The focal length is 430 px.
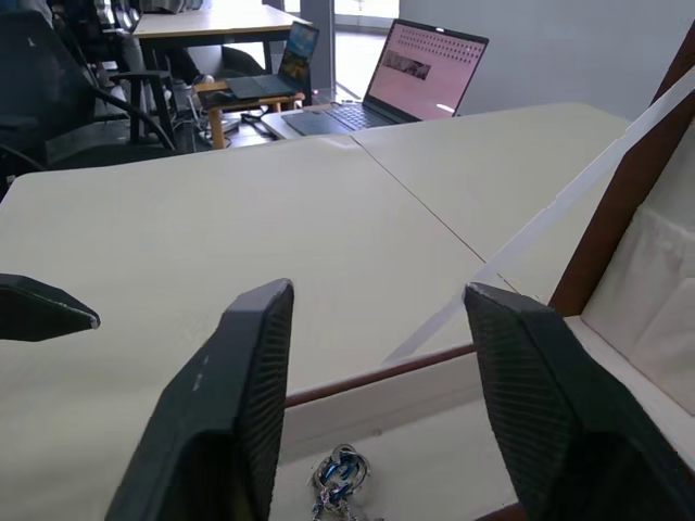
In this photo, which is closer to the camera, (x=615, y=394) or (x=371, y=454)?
(x=615, y=394)

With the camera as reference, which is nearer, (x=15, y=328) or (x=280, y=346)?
(x=280, y=346)

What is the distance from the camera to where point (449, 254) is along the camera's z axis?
0.345 meters

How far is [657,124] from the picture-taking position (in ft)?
0.514

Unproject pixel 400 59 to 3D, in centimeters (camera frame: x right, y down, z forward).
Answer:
(13.4, -50.6, 105.7)

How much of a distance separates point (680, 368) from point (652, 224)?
0.192ft

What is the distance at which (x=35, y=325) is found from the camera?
16.0 cm

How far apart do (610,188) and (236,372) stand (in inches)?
6.71

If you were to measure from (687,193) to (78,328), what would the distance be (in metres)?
0.241

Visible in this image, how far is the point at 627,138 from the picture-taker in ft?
0.500

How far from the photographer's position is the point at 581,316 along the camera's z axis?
204mm

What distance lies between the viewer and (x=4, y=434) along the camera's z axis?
8.34 inches

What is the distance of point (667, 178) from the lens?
0.167 metres

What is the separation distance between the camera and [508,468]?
7.7 centimetres

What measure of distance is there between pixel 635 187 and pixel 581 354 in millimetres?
140

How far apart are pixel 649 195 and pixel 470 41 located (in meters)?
0.856

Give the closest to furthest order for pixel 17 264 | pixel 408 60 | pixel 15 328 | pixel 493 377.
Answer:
pixel 493 377, pixel 15 328, pixel 17 264, pixel 408 60

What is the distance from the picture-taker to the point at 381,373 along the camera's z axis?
0.555 ft

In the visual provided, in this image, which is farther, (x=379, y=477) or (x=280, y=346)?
(x=379, y=477)

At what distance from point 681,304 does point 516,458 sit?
136 mm

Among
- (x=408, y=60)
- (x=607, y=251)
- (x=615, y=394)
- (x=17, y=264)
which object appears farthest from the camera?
(x=408, y=60)

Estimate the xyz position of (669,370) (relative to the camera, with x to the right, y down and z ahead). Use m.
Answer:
(0.130, 0.045, 0.168)

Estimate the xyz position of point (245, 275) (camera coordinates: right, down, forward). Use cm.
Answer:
(-7.6, 1.2, 31.7)
